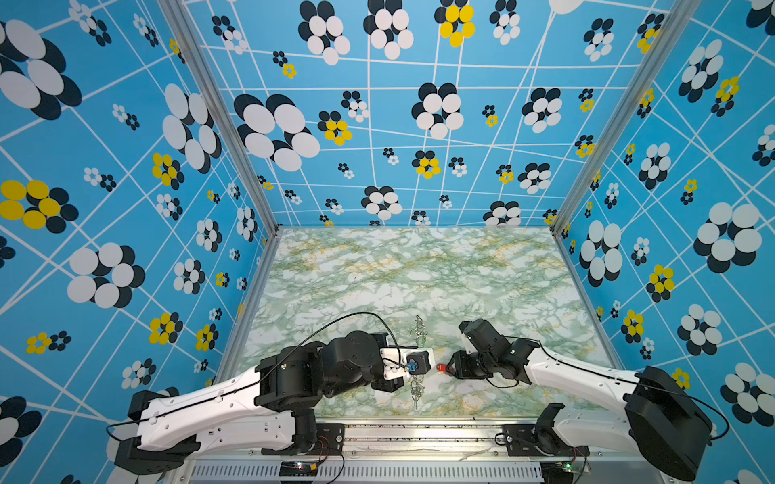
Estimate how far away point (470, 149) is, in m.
0.999
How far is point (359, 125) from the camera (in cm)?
93.4
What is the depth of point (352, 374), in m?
0.422
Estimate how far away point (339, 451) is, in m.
0.733
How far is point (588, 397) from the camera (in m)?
0.509
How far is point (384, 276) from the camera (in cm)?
107.3
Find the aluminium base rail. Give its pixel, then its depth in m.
(393, 451), 0.737 m
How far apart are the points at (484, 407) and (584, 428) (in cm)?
27.5
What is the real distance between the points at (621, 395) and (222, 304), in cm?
100.9
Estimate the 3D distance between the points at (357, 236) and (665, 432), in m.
1.001
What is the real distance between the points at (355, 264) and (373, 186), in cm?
30.1
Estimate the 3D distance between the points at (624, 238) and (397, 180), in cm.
75.4
